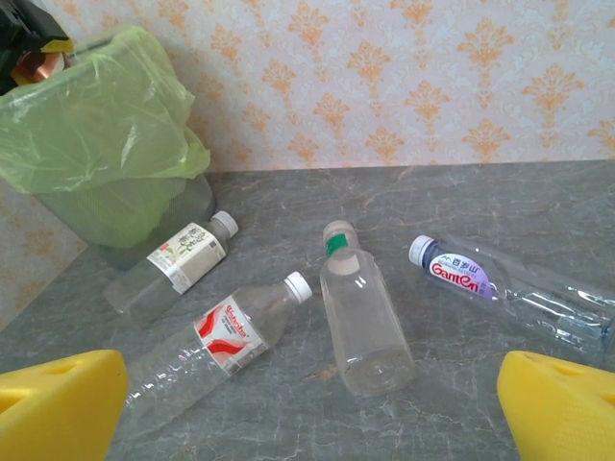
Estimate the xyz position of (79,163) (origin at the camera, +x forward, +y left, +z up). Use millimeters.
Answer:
(444, 277, 76)

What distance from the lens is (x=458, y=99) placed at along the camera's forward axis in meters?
0.484

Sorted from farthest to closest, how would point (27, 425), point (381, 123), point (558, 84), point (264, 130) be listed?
1. point (264, 130)
2. point (381, 123)
3. point (558, 84)
4. point (27, 425)

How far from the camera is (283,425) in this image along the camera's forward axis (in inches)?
13.23

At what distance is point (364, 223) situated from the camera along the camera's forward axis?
0.505 m

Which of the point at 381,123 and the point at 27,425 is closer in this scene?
the point at 27,425

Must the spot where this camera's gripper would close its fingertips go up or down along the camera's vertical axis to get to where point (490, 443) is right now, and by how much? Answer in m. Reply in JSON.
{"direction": "down", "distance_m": 0.127}

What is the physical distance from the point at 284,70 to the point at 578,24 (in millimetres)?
358

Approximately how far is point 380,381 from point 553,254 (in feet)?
0.753

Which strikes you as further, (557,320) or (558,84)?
(558,84)

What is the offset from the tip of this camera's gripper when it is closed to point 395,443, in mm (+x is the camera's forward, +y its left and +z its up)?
(205, -67, -138)

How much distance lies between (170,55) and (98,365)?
650mm

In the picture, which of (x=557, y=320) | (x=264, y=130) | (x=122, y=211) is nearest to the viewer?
(x=557, y=320)

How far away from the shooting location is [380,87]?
516 millimetres

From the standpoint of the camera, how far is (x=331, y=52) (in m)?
0.509

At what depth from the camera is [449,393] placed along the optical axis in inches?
12.36

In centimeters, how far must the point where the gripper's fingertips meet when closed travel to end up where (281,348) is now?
32.2

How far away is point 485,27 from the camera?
418 mm

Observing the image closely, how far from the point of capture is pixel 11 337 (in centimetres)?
55.7

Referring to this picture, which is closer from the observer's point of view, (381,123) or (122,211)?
(122,211)

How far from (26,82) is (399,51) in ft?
1.462

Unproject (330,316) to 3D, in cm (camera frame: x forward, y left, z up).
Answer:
(33.9, -1.7, -8.0)

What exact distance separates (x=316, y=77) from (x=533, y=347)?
16.97 inches

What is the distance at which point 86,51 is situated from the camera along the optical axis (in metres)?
0.585

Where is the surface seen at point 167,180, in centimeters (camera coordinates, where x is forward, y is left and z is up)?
(53.7, 20.6, 6.8)

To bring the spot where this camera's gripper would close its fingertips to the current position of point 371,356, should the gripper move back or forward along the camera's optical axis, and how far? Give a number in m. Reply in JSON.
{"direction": "forward", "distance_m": 0.199}

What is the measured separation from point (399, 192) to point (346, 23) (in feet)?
0.761
